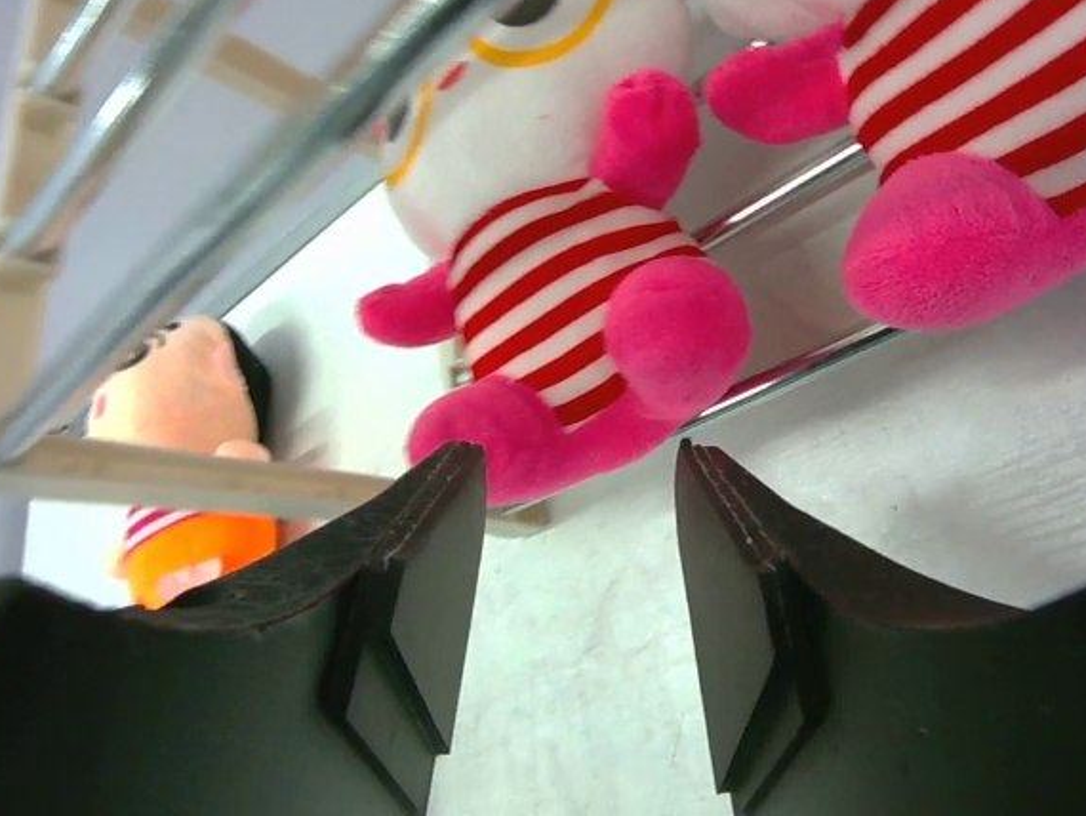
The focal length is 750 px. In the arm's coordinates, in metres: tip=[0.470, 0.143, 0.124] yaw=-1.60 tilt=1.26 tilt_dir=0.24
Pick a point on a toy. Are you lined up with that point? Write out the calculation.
Toy: pixel (1001, 44)
Spot straight below the gripper: (818, 500)
Gap right in the picture ≈ 0.082 m
Gap up in the picture ≈ 0.080 m
Picture right, in the arm's axes = (cos(yaw), sin(yaw)) = (cos(-1.60), sin(-1.60)) = (-0.029, -1.000)
Picture up, in the arm's axes = (-sin(yaw), cos(yaw)) = (1.000, -0.029)
Move = gap right · picture right + gap up · picture up = 0.082 · (-0.029, -1.000) + 0.080 · (1.000, -0.029) = (0.078, -0.084) m
New position = tip + move = (0.470, 0.143) + (0.078, -0.084) = (0.548, 0.059) m
Length of the move = √(0.078² + (-0.084)²) = 0.115 m
Lined up (within 0.02 m)? 0.115 ≥ 0.02, so no
